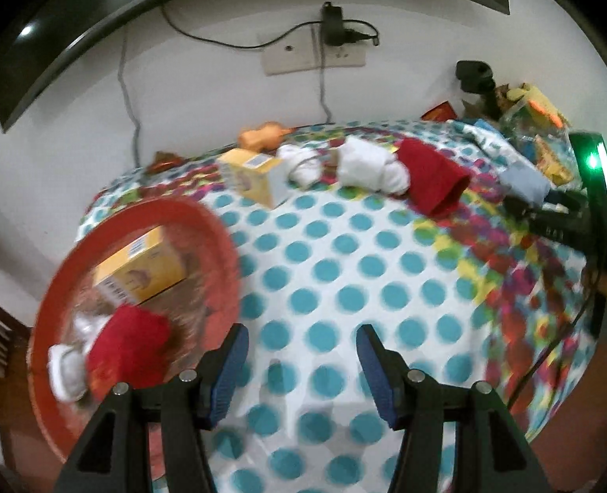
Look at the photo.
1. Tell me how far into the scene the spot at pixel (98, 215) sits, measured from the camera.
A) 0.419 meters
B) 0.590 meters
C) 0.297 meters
C)
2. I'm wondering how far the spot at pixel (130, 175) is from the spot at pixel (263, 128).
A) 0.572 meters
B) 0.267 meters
B)
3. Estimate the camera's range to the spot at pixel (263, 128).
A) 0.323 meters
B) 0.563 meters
A)
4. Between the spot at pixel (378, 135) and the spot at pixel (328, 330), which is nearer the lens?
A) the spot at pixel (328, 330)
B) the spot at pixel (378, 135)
A)
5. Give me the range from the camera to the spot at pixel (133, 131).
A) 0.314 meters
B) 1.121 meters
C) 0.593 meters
A)
